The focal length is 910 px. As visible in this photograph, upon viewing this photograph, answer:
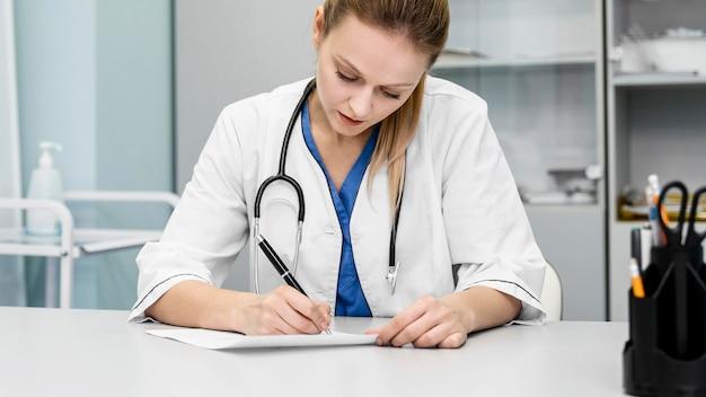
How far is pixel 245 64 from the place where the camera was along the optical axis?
9.50 feet

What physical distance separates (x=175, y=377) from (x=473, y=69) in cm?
201

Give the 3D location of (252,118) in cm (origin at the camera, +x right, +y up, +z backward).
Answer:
(-16, 13, -146)

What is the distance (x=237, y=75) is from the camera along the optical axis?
2.91m

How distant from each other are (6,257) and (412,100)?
1291 millimetres

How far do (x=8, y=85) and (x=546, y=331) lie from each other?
5.15 ft

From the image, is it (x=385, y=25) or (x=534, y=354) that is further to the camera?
(x=385, y=25)

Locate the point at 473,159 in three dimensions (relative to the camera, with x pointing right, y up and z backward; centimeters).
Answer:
(18, 6, -139)

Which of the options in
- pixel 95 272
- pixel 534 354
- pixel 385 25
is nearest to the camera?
pixel 534 354

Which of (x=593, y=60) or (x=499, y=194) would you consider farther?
(x=593, y=60)

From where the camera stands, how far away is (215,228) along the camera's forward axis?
1.40 metres

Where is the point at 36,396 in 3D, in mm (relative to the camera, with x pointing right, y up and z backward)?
(-294, -184, -846)

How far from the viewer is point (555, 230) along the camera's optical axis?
103 inches

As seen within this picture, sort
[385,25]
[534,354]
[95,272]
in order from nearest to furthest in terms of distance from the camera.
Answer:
[534,354] → [385,25] → [95,272]

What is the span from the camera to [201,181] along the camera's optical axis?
142 cm

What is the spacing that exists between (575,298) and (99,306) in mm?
1333

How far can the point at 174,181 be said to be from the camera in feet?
9.75

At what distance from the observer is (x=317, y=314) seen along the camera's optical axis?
1.10 m

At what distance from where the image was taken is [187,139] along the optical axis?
9.64ft

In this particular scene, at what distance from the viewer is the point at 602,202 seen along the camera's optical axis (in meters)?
2.56

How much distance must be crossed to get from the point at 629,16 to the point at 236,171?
1769 millimetres

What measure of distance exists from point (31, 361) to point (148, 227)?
1.82 meters

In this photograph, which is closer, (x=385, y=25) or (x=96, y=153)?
(x=385, y=25)
